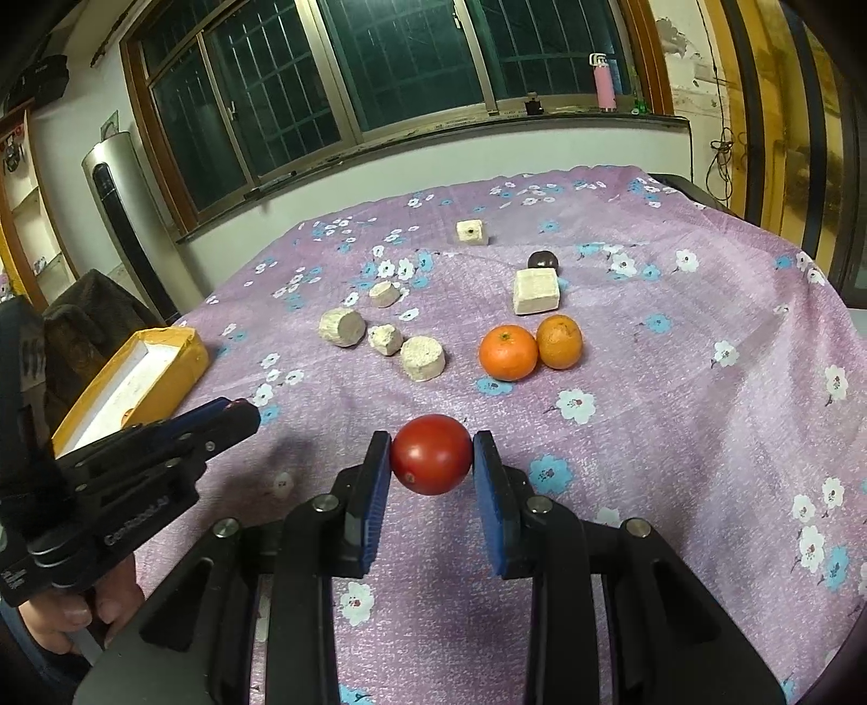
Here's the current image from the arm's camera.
<question>Can you estimate how wide the orange fruit @ (507, 351) actually is in mm?</question>
<answer>35</answer>
<question>The orange fruit @ (507, 351) and the red tomato: which is further from the camera?</question>
<answer>orange fruit</answer>
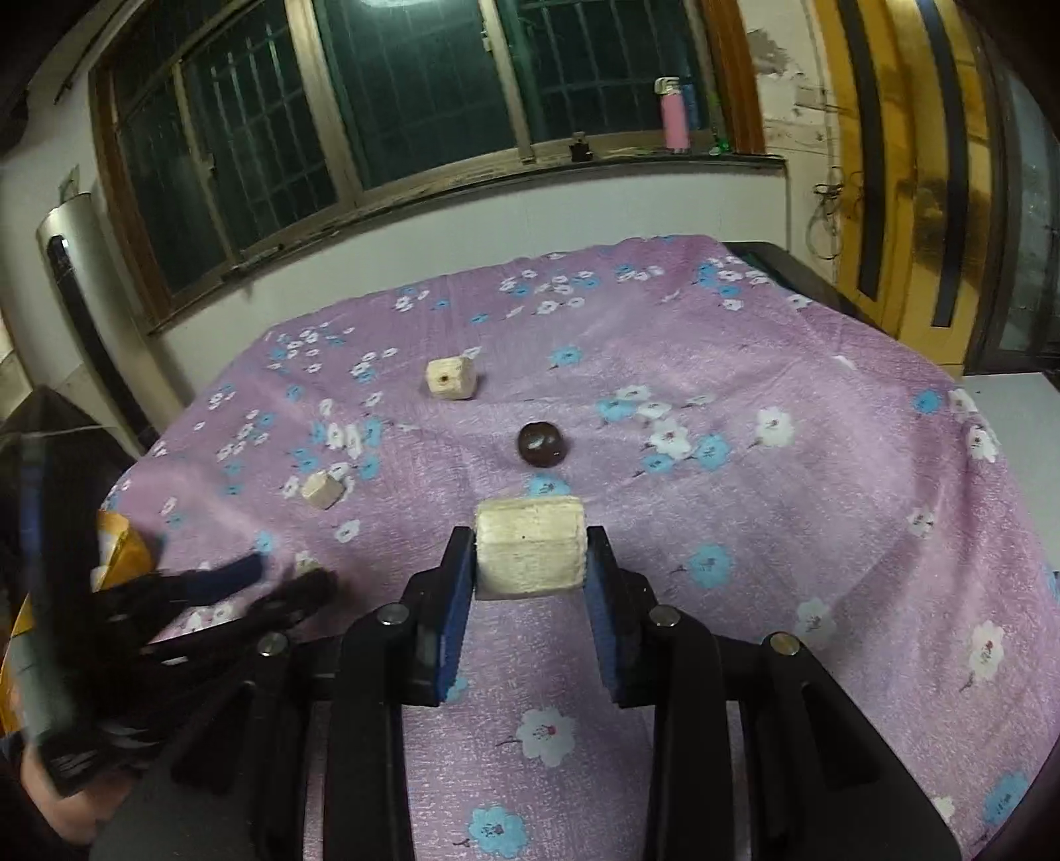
<question>Can you estimate how wide the larger pale block @ (528, 542) actually is in mm?</question>
<answer>30</answer>
<question>The pink bottle and the purple floral sheet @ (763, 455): which is further from the camera?</question>
<answer>pink bottle</answer>
